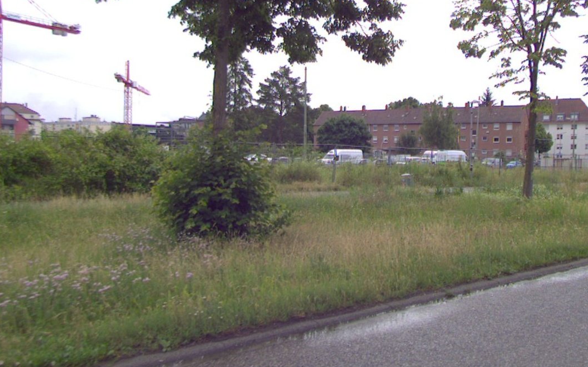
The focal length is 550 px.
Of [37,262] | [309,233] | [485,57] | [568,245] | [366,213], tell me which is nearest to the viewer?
[37,262]

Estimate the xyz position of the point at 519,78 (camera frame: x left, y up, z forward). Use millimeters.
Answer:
(-6565, 2932, 15683)

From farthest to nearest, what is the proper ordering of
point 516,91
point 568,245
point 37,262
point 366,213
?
point 516,91
point 366,213
point 568,245
point 37,262

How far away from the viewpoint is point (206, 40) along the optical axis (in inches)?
379

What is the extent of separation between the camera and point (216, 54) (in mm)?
9574

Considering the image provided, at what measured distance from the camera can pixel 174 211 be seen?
898cm

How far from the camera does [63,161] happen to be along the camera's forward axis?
17.6 metres

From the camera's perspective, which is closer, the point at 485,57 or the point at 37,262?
the point at 37,262

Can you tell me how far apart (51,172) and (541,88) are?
586 inches

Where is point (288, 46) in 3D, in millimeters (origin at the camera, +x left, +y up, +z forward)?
(107, 2645, 11010)

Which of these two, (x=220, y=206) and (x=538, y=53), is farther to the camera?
(x=538, y=53)

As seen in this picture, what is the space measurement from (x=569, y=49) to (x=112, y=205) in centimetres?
1404

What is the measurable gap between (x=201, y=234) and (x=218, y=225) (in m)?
0.41

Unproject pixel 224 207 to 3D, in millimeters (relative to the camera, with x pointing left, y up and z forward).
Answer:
(1076, -360, 8748)

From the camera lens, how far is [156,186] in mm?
8960

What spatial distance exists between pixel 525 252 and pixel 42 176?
14472 mm

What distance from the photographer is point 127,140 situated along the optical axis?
19.6 metres

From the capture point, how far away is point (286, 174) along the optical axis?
953 inches

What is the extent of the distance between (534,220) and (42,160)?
14.1 meters

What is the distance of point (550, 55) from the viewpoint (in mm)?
15056

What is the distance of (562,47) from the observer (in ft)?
47.2

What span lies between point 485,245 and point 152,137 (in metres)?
14.7

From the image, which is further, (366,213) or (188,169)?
(366,213)
